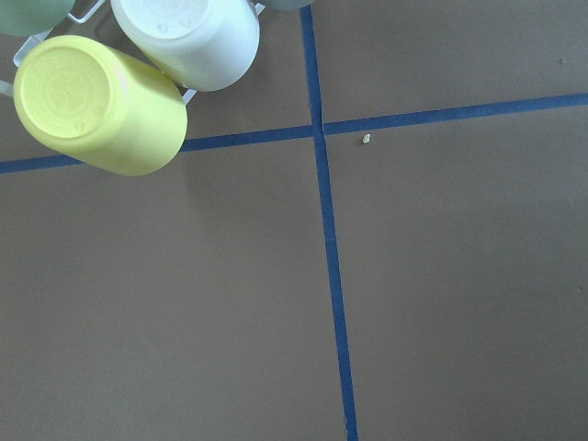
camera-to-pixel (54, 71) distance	20.2 cm
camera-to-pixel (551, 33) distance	34.7 cm
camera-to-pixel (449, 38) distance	35.0 cm
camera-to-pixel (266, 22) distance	35.2 cm
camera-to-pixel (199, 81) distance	26.1 cm
